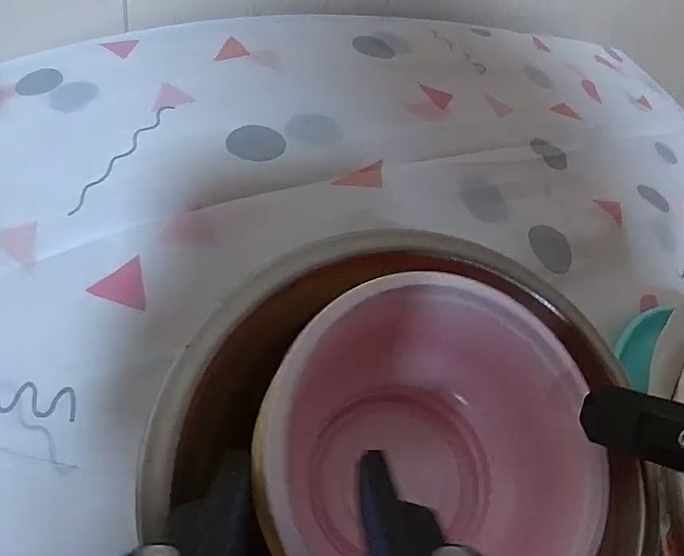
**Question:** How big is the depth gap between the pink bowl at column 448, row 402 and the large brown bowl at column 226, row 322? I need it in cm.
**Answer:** Roughly 3.6 centimetres

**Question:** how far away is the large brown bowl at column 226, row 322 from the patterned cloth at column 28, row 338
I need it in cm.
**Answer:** Roughly 9.9 centimetres

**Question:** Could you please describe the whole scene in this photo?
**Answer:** Nested round bowls, the inner one pink and the outer one brown, sit on a white covering printed with triangles, dark ovals and squiggly lines. Dark gripper fingers reach in from the bottom edge, and a black object, perhaps a handle, pokes in from the right. Part of something teal is also visible at the right edge, and a pale wall is behind.

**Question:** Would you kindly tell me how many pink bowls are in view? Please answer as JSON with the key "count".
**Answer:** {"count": 1}

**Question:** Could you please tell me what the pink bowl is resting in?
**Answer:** A larger brown bowl

